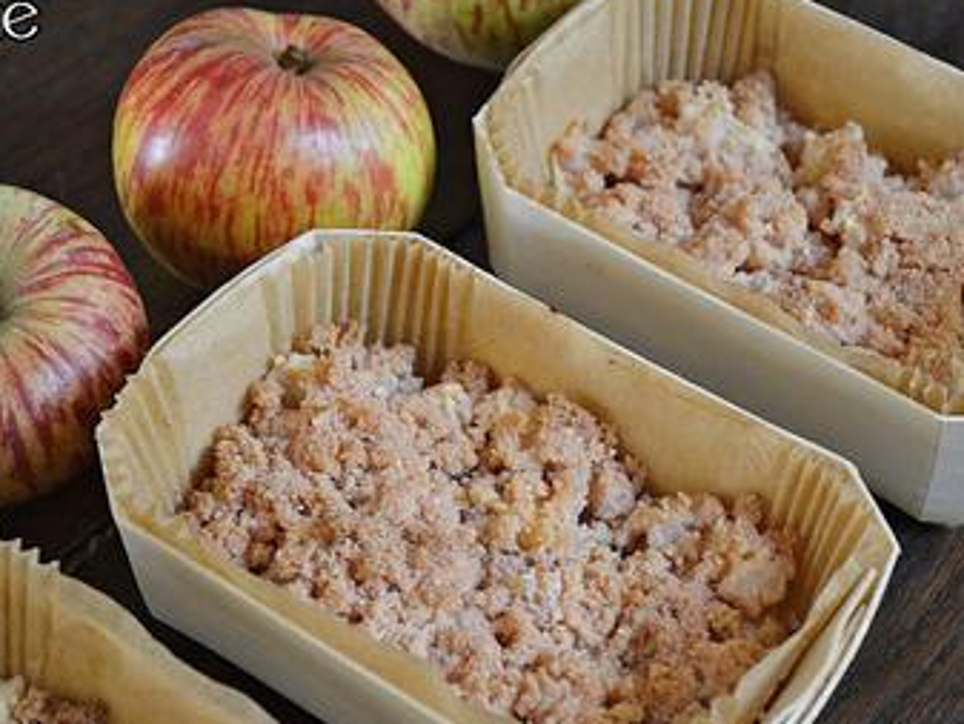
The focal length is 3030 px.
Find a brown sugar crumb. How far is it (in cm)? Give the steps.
Pixel: (496, 545)
Edges: (221, 430), (759, 653)
Size in pixels = √((759 - 221)² + (653 - 430)²) = 582 px
Real size ≈ 11.9 cm
Distance from the camera = focal length · real size / size in pixels = 3030 · 11.9 / 582 = 62.0 cm
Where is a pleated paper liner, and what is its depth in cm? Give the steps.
Pixel: (544, 364)
Edges: (144, 364), (865, 628)
Size in pixels = √((865 - 144)² + (628 - 364)²) = 768 px
Real size ≈ 15.8 cm
Distance from the camera = focal length · real size / size in pixels = 3030 · 15.8 / 768 = 62.3 cm
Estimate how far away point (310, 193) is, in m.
0.651
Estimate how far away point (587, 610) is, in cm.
61.1
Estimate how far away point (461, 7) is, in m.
0.708
